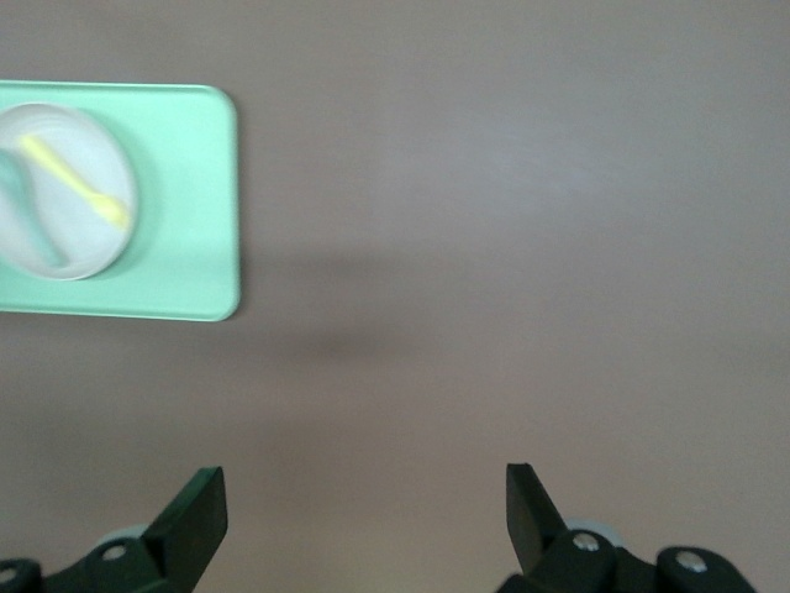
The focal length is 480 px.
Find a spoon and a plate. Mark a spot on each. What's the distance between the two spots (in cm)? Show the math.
Spoon: at (15, 179), depth: about 54.7 cm
Plate: at (89, 241), depth: about 56.3 cm
Difference across the image: about 10.2 cm
Depth difference = 56.3 - 54.7 = 1.6 cm
Straight-line distance = sqrt(difference across the image^2 + depth difference^2) = sqrt(10.2^2 + 1.6^2) = 10.3 cm
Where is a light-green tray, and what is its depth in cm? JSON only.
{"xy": [177, 271], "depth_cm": 56.4}
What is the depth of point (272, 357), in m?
0.579
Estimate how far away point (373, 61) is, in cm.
50.7
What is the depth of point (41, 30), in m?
0.527
